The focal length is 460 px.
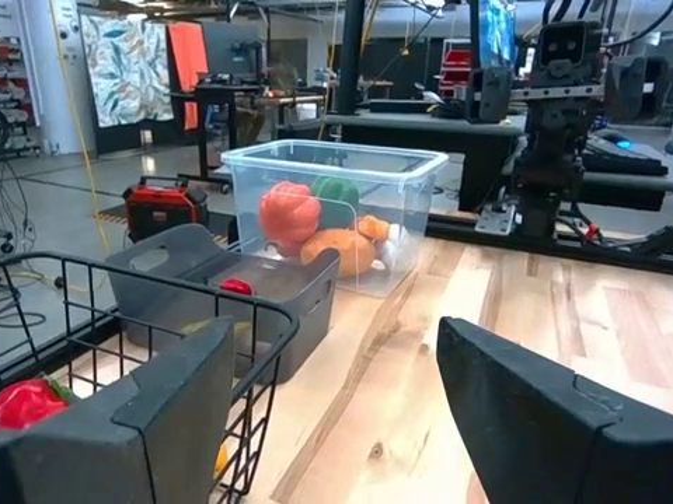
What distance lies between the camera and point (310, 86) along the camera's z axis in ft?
16.732

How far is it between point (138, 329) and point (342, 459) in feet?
0.745

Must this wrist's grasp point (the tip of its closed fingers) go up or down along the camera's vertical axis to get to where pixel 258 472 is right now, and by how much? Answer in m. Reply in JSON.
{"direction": "down", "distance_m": 0.124}

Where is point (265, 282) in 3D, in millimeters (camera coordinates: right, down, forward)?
(-78, 33, 489)

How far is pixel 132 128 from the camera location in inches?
214.52

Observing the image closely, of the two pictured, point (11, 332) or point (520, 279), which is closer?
point (520, 279)

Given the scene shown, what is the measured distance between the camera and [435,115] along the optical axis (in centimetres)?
114.9

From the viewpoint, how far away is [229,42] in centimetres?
399.1

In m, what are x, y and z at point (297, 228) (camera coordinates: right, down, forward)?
(-0.048, -0.028, 0.549)

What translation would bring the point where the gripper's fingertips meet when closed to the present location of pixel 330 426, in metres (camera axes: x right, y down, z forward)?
(-0.006, 0.109, 0.226)

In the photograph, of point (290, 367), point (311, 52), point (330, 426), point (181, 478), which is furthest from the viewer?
point (311, 52)

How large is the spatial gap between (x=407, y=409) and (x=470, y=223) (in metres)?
0.467

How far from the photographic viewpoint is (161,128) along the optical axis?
563.0 centimetres

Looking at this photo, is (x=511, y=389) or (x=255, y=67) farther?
(x=255, y=67)

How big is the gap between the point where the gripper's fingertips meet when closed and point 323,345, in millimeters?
335

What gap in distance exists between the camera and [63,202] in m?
3.745

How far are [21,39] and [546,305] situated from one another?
5753 mm

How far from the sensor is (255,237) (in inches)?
23.15

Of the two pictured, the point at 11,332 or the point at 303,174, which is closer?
the point at 303,174

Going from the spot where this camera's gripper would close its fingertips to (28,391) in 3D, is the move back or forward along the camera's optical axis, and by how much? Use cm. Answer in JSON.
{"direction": "forward", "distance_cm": 13.8}

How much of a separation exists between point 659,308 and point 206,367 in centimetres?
60.7

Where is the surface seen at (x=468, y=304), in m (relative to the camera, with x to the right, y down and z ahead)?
(0.150, 0.060, 0.533)

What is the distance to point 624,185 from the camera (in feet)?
3.074

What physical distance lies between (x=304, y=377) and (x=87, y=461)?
0.356 m

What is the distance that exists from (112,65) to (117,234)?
310.1cm

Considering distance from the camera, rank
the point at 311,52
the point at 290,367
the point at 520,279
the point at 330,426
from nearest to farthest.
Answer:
1. the point at 330,426
2. the point at 290,367
3. the point at 520,279
4. the point at 311,52

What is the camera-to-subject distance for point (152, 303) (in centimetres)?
38.3
